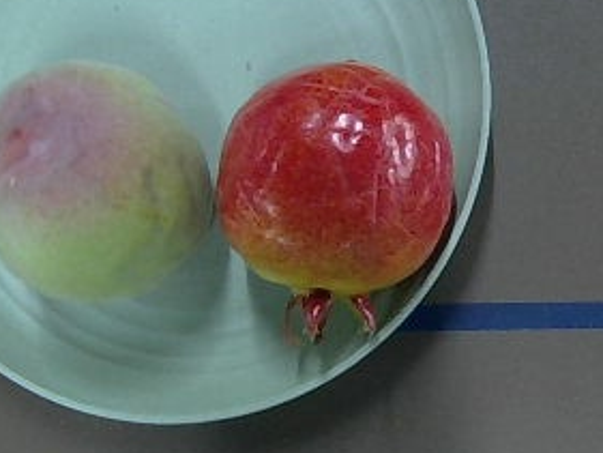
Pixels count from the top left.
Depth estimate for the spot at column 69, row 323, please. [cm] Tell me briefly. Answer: Maybe 38.4 centimetres.
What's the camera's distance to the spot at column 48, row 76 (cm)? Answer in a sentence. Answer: Its depth is about 33.6 centimetres.
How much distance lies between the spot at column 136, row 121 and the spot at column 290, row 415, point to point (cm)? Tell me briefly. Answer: Around 12.5 centimetres, point to point.
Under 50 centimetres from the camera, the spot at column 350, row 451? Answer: yes
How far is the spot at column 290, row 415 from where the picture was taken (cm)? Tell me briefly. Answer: Depth: 37.8 centimetres.
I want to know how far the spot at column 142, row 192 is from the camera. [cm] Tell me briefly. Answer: About 32.6 centimetres.
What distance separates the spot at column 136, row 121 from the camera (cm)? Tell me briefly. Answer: Roughly 33.3 centimetres from the viewpoint.
